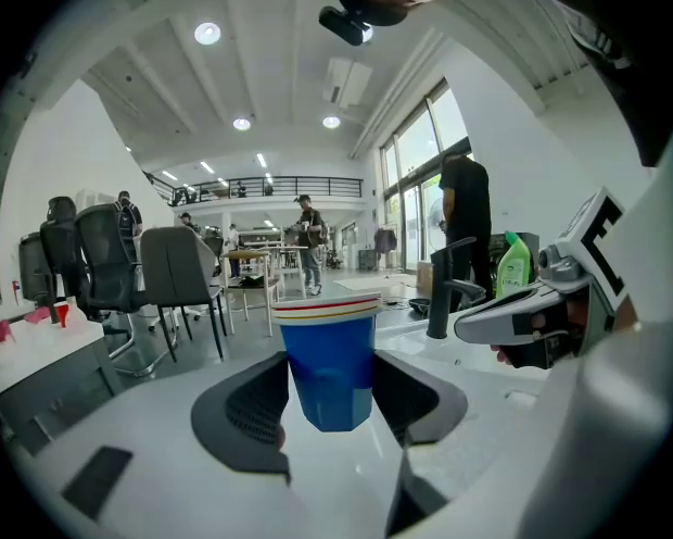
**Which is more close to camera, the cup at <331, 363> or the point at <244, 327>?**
cup at <331, 363>

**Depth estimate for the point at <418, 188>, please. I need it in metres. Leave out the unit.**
3.533

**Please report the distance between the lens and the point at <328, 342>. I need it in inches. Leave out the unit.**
3.5

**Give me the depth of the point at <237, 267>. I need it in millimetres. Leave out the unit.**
4200

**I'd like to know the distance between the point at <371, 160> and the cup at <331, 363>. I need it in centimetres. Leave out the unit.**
634.1

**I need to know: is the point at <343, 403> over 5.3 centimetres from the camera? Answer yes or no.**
yes

